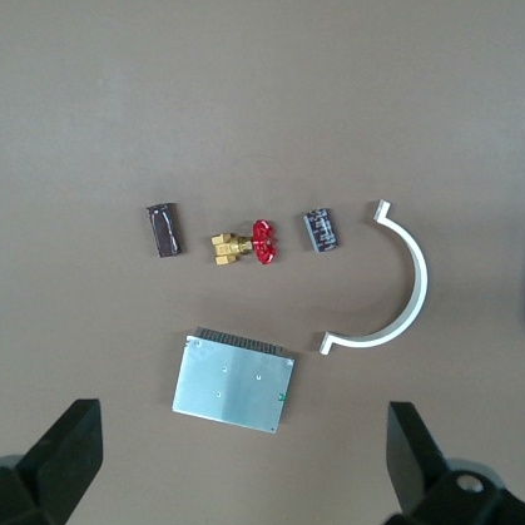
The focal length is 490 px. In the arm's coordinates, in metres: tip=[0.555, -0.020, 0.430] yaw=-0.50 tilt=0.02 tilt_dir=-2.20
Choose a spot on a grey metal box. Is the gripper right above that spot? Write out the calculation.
Grey metal box: pixel (233, 376)
Going straight down, the gripper lands at: (266, 263)
Gap right in the picture ≈ -0.042 m
Gap up in the picture ≈ -0.136 m
Picture right, in the arm's axes = (cos(yaw), sin(yaw)) = (cos(-0.50), sin(-0.50)) = (0.878, -0.479)
Picture up, in the arm's axes = (-sin(yaw), cos(yaw)) = (0.479, 0.878)
Move = gap right · picture right + gap up · picture up = -0.042 · (0.878, -0.479) + (-0.136) · (0.479, 0.878) = (-0.102, -0.099) m
Target = tip + move = (0.555, -0.020) + (-0.102, -0.099) = (0.453, -0.119) m
Length of the move = √((-0.102)² + (-0.099)²) = 0.142 m
Lined up (within 0.02 m)? 0.142 ≥ 0.02, so no
